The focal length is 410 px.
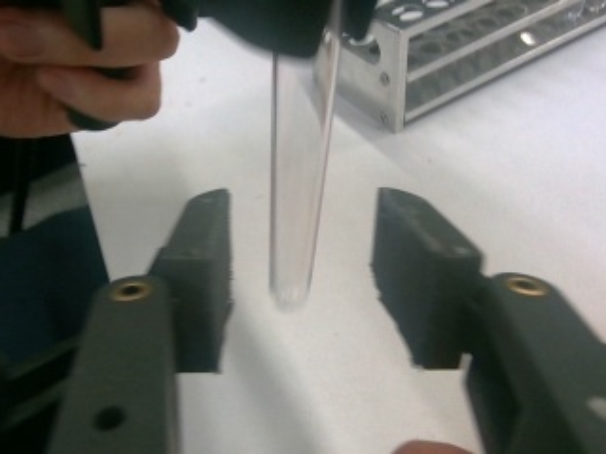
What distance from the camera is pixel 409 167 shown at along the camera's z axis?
0.270m

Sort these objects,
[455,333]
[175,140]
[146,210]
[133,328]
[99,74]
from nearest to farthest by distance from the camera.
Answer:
[133,328]
[455,333]
[99,74]
[146,210]
[175,140]

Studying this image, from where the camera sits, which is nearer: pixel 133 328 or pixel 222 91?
pixel 133 328

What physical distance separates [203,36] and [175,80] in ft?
0.302

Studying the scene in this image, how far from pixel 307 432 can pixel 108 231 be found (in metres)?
0.182

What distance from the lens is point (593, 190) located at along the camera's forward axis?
0.238m

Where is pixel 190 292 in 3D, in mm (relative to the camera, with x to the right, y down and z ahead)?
(-21, 12, 75)

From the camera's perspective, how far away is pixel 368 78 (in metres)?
0.290

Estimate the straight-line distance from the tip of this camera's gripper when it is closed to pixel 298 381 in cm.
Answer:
9.7

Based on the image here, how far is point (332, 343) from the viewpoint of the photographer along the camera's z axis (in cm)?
19.6

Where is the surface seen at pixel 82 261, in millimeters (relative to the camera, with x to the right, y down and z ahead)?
(-172, 27, 308)

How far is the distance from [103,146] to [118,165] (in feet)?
0.117

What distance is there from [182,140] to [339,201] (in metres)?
0.146

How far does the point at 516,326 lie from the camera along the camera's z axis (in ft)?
0.213

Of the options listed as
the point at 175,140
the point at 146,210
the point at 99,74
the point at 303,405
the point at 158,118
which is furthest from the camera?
the point at 158,118

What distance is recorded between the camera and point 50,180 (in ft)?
4.249

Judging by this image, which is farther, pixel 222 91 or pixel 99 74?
pixel 222 91

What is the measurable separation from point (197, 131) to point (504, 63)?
23.8 cm

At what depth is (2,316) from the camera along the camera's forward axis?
270 mm

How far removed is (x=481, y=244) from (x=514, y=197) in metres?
0.041

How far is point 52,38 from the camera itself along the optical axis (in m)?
0.133

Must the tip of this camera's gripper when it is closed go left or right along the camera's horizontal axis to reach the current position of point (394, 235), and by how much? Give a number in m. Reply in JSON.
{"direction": "right", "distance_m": 0.020}

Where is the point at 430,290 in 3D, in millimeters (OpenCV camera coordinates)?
(24, 12, 80)

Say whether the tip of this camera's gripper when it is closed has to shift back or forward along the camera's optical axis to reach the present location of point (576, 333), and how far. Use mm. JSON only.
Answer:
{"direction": "back", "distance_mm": 50}

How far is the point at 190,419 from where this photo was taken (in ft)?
0.591

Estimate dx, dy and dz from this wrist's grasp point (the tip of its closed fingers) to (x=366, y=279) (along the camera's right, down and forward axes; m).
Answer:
(0.032, 0.021, 0.105)
